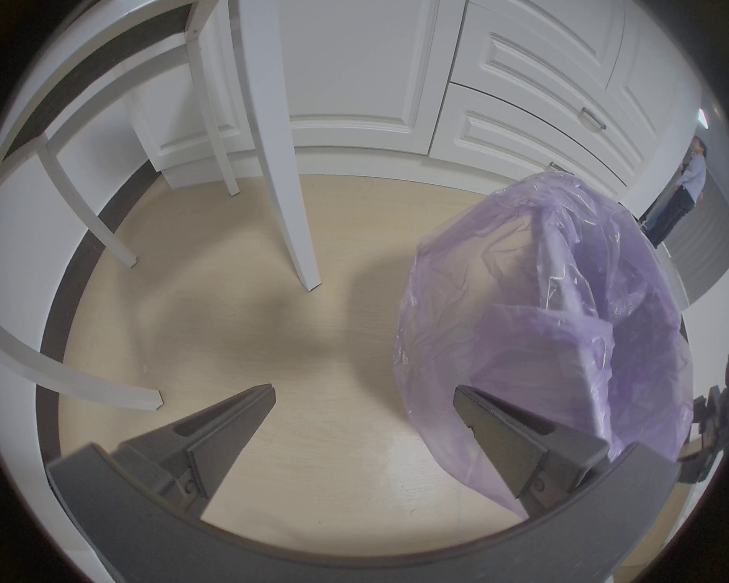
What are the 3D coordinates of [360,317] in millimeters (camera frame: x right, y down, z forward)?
(-7, 39, 298)

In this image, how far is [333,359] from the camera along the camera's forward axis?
265 millimetres

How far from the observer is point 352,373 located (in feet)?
0.843

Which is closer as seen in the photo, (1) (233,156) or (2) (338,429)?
(2) (338,429)

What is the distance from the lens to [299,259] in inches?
9.51

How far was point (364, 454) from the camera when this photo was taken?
0.206 m

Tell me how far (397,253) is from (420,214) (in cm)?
14.0

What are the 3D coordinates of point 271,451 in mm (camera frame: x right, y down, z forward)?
(-119, 206, 197)

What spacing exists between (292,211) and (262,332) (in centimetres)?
18.7

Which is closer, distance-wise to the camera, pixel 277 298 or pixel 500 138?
pixel 277 298

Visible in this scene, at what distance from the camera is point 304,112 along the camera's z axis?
12.72 inches

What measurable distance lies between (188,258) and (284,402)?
1.161 feet

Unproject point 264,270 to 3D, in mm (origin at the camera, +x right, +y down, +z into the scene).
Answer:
(-176, -36, 325)

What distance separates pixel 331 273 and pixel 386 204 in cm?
22.5

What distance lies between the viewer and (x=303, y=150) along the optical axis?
41.0cm

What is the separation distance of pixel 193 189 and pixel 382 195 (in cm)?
58.0

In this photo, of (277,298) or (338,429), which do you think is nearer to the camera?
(338,429)

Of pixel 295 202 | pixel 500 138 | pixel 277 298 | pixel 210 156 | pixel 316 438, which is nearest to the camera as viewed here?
pixel 295 202

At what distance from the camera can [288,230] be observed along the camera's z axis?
19.6 cm

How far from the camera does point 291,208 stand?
0.580 feet

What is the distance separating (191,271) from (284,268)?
204mm

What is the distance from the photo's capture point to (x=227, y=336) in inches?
10.41

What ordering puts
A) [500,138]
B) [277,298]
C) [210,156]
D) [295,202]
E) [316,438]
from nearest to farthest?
[295,202], [316,438], [277,298], [500,138], [210,156]
